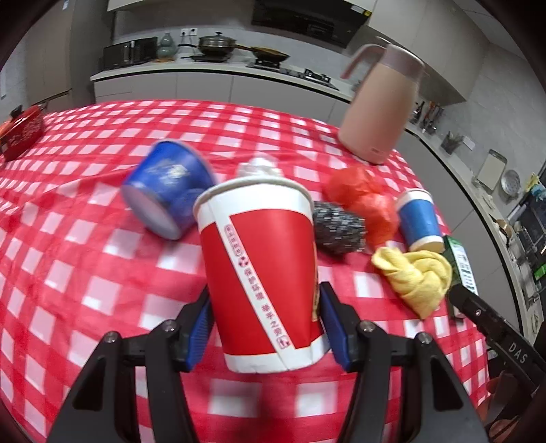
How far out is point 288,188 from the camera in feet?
0.34

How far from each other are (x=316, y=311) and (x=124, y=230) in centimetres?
18.9

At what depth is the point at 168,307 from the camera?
14.4 centimetres

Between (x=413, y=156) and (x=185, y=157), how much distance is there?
2015mm

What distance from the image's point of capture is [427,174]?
4.281 feet

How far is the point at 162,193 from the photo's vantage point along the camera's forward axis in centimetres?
13.3

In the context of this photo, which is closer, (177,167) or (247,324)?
(247,324)

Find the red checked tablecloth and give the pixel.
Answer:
(85, 273)

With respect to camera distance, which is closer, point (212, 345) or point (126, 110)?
point (212, 345)

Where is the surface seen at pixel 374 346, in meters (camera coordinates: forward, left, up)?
(0.063, -0.041, -0.043)

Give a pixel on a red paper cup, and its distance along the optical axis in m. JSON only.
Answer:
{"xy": [263, 269], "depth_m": 0.089}

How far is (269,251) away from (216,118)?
369mm

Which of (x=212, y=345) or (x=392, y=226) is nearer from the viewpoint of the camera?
(x=212, y=345)

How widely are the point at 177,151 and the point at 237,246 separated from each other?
10.5cm

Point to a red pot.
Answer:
(22, 131)

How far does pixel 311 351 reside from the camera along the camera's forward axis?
84 mm

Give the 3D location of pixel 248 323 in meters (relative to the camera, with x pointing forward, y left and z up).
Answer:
(0.085, 0.008, -0.040)

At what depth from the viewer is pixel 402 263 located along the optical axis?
0.19 metres

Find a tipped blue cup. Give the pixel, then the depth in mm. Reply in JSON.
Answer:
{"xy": [167, 191], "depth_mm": 136}

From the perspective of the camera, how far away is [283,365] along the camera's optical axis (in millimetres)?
78

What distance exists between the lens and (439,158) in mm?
1169
